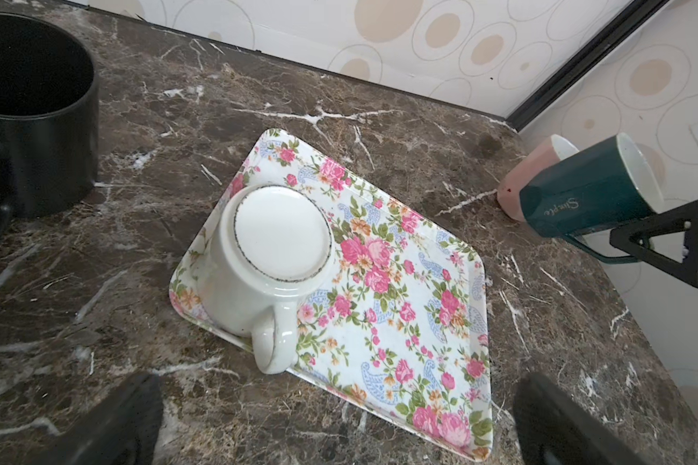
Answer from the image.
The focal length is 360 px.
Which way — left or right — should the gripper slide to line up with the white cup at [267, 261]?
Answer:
left
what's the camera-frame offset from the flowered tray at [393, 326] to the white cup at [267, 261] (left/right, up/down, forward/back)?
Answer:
9.6 cm left, 7.9 cm up, 11.5 cm back
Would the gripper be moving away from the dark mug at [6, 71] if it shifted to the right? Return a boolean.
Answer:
true
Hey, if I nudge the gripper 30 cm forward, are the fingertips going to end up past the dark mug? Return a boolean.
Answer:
true
